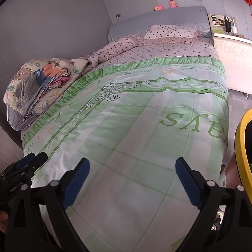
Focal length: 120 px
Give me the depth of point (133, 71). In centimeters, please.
67.1 centimeters
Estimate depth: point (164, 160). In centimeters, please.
21.1 centimeters
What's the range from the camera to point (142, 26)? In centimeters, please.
150.6 centimeters
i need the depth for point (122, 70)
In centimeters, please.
76.5 centimeters
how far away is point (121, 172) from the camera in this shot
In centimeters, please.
22.7 centimeters
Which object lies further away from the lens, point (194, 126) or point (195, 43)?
point (195, 43)
